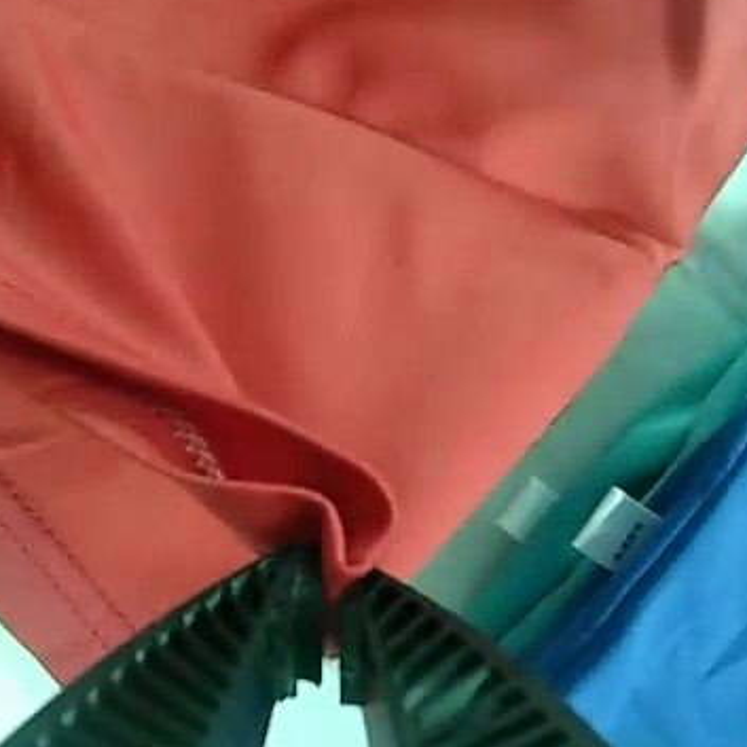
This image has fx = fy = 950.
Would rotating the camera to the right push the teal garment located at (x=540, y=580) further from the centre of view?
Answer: No.
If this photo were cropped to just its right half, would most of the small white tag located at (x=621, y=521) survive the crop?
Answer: Yes.
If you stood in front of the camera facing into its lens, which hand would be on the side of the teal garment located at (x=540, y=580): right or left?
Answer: Left.
